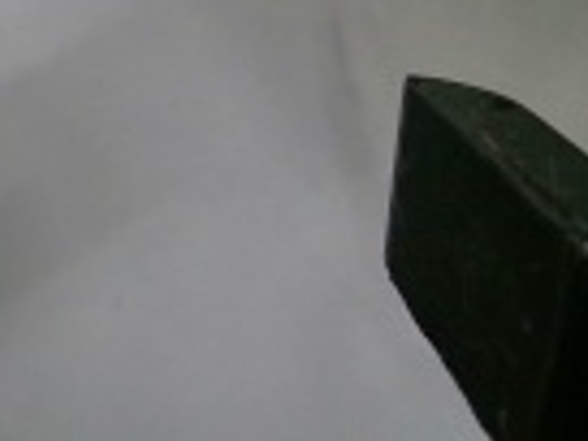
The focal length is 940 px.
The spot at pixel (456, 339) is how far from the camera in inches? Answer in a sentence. The distance between the lens and the spot at pixel (456, 339) is 3.9 inches.
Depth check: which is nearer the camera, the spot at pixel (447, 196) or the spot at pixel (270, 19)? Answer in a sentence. Of the spot at pixel (447, 196) and the spot at pixel (270, 19), the lower depth value goes to the spot at pixel (447, 196).
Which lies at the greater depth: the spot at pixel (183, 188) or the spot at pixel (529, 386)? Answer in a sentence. Of the spot at pixel (183, 188) and the spot at pixel (529, 386), the camera is farther from the spot at pixel (183, 188).
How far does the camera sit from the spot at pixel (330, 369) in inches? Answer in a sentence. The distance from the camera to the spot at pixel (330, 369) is 6.2 inches.
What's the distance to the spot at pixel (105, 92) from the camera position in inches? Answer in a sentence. The z-distance from the camera to the spot at pixel (105, 92) is 6.0 inches.
